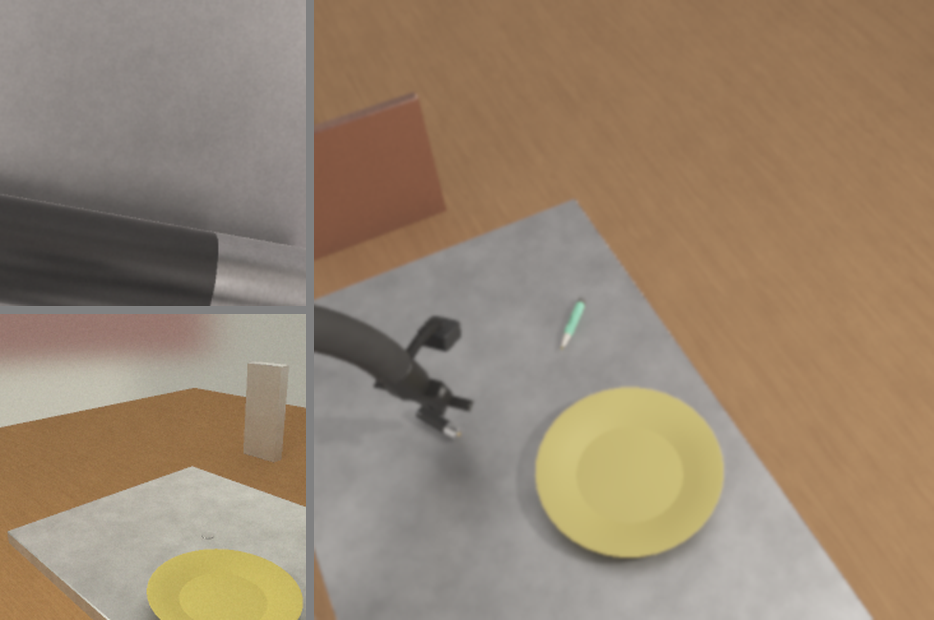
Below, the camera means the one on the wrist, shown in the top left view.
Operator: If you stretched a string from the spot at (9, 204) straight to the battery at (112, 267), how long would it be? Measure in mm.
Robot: 20mm
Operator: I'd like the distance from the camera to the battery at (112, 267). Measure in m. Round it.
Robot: 0.12m
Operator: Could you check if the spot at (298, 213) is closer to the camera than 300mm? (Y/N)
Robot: Y
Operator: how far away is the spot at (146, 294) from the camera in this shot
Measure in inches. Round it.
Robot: 5in
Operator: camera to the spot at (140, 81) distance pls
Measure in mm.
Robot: 129mm
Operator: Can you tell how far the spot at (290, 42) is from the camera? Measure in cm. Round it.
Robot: 13cm
